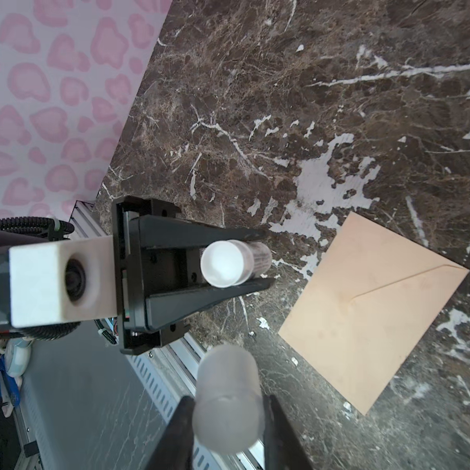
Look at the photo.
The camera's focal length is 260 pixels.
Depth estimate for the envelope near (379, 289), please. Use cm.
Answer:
26.6 cm
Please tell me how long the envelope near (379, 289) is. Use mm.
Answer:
159 mm
